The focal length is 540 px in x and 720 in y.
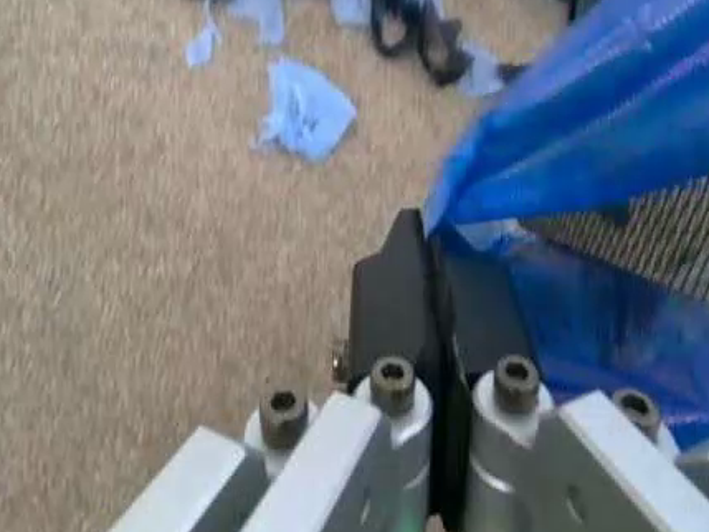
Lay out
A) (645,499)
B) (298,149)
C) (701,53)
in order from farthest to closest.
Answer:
(298,149) → (701,53) → (645,499)

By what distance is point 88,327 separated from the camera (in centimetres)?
27.4

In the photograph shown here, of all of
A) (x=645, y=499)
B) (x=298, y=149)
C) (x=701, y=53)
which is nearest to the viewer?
(x=645, y=499)

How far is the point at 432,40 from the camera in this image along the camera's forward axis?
419 millimetres

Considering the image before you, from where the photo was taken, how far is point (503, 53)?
1.498ft

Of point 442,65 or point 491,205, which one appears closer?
point 491,205

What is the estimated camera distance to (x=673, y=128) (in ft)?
0.316

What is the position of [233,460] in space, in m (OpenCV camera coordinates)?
(-0.017, 0.021, 0.077)

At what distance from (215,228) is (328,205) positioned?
0.238 feet

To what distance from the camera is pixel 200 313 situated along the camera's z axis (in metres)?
0.296

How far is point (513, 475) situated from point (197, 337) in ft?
0.766

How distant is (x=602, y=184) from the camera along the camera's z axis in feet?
0.343

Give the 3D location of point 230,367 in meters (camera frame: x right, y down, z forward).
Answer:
(-0.066, 0.041, 0.293)

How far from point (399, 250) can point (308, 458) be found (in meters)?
0.058

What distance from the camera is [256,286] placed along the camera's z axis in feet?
1.028

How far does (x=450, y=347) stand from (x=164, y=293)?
22.7cm

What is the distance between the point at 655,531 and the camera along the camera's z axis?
2.39 inches

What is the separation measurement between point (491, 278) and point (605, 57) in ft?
0.129

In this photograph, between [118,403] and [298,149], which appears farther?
[298,149]

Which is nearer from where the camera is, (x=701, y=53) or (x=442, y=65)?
(x=701, y=53)

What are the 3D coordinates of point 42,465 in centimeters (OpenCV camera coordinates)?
(-14.1, 6.7, 24.8)

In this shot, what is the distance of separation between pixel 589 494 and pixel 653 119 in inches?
2.20

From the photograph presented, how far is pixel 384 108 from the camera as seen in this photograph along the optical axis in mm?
389
